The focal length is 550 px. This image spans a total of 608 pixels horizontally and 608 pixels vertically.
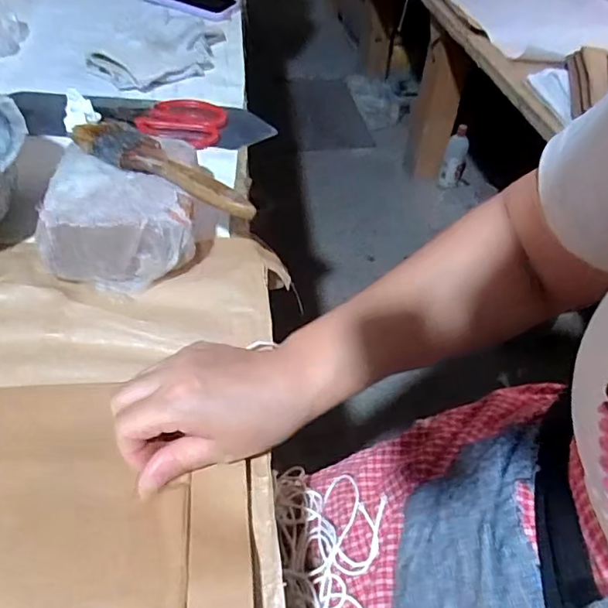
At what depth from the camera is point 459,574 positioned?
28.4 centimetres

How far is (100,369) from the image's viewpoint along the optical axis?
38.9 cm

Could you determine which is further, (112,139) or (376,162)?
(376,162)

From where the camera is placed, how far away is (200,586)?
0.279m

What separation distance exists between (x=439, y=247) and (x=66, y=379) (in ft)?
0.898

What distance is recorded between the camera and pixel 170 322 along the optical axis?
0.421m

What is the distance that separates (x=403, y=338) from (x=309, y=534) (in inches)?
7.21

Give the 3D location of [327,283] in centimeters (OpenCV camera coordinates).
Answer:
(7.3, -6.4, 169.4)

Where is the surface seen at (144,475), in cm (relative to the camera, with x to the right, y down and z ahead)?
(-9.2, 9.9, 31.5)

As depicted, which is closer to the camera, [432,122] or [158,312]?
[158,312]

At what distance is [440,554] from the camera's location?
0.992 ft

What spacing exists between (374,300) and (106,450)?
0.190 metres

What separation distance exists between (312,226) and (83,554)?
152.7cm

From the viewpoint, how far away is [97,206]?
0.421 m

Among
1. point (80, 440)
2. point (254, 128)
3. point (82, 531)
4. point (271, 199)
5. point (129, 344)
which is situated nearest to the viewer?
point (82, 531)

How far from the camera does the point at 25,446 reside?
1.076 ft

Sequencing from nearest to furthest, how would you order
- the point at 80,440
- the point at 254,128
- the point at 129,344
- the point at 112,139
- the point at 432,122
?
the point at 80,440 < the point at 129,344 < the point at 112,139 < the point at 254,128 < the point at 432,122

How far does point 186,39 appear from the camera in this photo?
74.5 centimetres

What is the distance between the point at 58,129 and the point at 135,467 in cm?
44.7

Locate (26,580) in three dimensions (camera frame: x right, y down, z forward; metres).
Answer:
(-0.140, 0.139, 0.275)

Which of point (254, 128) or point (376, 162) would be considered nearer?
point (254, 128)

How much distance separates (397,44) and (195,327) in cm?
212.7

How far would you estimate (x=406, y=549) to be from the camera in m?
0.336
